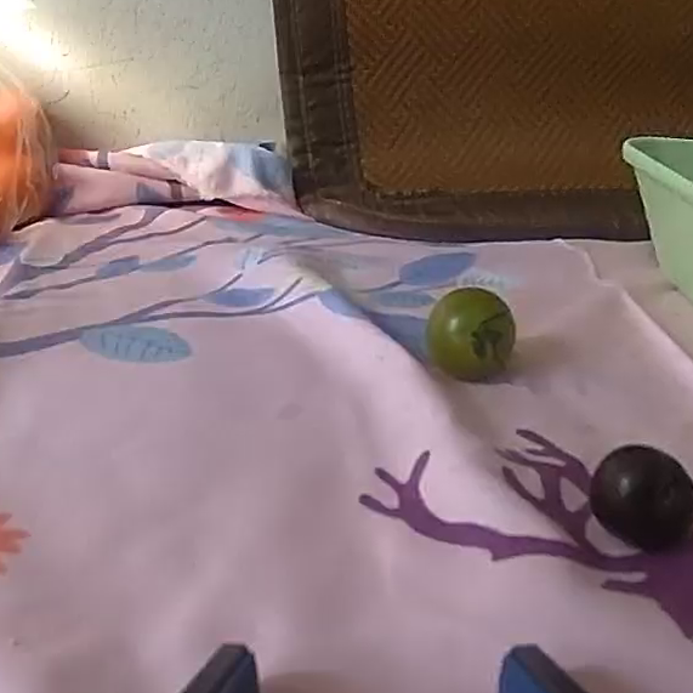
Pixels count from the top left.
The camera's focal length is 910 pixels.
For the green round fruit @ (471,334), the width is 2.7 centimeters.
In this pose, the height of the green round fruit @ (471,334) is 2.3 centimeters.
